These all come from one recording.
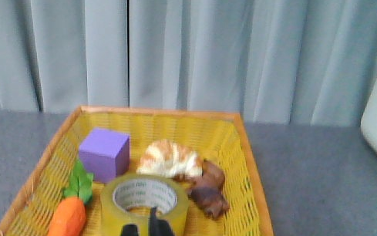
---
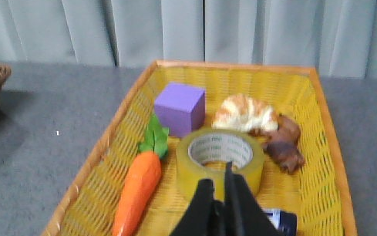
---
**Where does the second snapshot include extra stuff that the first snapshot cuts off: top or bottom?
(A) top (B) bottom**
(B) bottom

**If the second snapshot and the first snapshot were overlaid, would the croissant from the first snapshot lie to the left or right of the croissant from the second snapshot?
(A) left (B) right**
(A) left

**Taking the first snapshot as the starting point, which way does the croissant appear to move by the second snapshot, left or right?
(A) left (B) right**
(B) right

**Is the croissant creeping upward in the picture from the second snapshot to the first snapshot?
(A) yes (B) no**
(B) no

